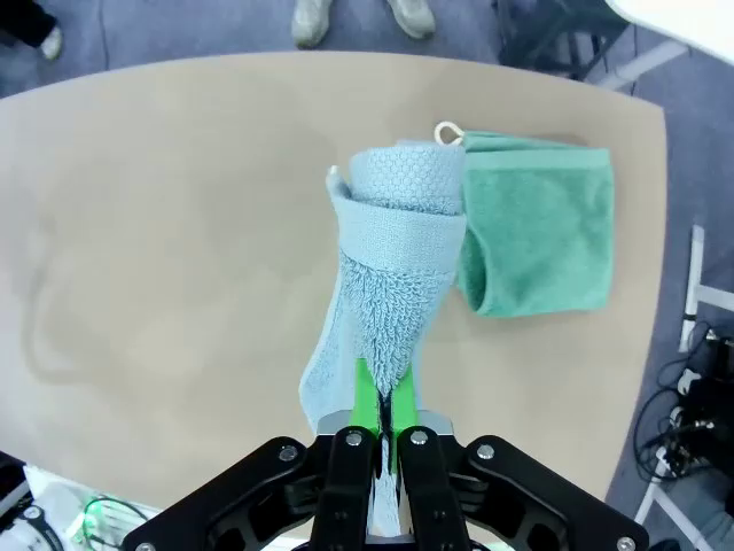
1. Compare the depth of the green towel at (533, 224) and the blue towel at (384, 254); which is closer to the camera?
the blue towel
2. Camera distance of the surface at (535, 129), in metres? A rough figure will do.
0.41 metres
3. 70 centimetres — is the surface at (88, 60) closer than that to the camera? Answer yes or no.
no
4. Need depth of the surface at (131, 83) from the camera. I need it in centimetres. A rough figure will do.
41 centimetres
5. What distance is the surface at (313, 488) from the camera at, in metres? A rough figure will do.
0.10 metres
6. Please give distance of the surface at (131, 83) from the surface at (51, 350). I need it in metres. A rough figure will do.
0.38 metres
